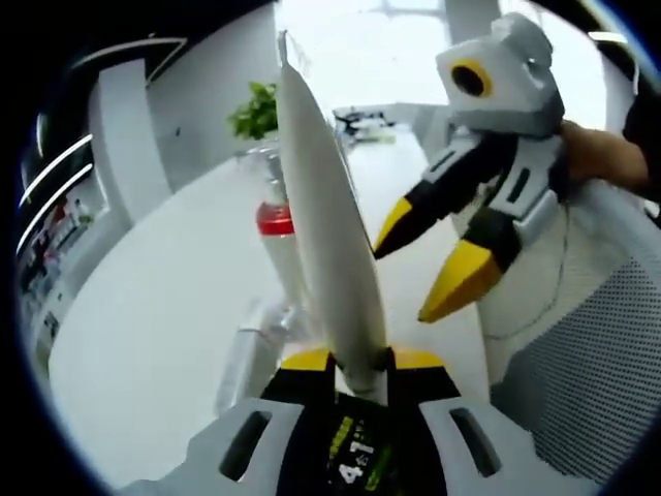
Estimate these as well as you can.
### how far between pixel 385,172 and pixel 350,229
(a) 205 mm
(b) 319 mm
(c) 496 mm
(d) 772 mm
(c) 496 mm

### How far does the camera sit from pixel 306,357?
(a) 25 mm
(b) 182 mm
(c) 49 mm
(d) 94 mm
(d) 94 mm

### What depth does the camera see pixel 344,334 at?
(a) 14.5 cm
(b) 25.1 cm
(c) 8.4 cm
(c) 8.4 cm

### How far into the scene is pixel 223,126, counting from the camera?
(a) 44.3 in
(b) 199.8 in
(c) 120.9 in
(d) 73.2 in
(d) 73.2 in

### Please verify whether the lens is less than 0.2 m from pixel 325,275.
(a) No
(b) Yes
(b) Yes

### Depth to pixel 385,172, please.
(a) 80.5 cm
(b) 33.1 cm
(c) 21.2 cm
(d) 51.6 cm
(d) 51.6 cm

